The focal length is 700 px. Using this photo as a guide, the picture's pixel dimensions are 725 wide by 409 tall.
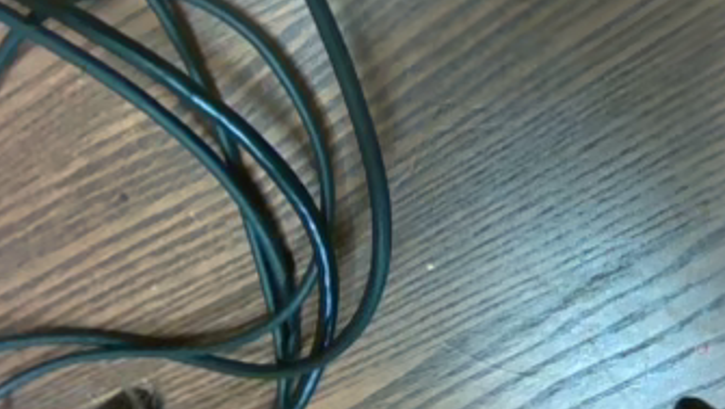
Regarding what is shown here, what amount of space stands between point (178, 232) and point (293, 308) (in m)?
0.037

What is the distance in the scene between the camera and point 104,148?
0.186 m

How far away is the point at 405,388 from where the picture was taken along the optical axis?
200 mm

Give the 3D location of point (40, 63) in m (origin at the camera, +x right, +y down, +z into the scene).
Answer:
(-0.079, -0.035, 0.179)

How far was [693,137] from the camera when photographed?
155 millimetres

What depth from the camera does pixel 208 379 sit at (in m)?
0.212

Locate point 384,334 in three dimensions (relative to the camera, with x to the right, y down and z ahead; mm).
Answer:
(6, 35, 194)

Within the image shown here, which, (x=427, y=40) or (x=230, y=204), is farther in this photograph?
(x=230, y=204)

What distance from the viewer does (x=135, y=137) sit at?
183mm

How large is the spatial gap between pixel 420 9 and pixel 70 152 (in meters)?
0.099

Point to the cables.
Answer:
(308,200)

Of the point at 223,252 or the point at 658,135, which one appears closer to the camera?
the point at 658,135

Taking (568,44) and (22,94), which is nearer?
(568,44)

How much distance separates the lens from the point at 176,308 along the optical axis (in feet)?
0.667

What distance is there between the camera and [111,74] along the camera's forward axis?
169mm

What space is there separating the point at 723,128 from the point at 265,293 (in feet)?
0.401

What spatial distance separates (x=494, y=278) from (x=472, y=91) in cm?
5.0

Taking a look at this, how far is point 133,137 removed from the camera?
0.183 metres
